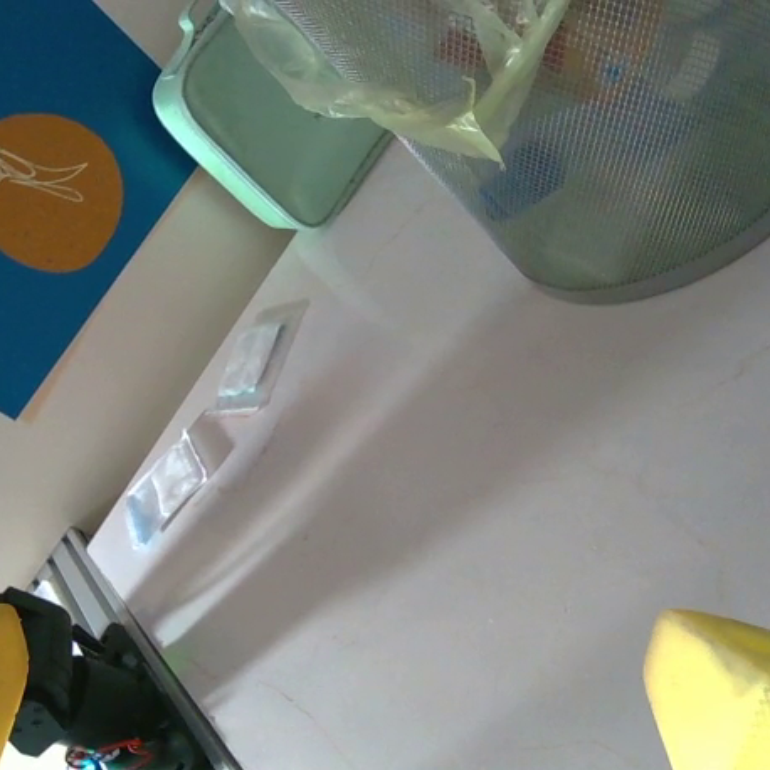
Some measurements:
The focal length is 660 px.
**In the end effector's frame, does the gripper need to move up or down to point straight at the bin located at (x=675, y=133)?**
up

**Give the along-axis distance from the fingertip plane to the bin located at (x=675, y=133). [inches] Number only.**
11.8

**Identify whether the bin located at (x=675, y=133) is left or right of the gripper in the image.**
right

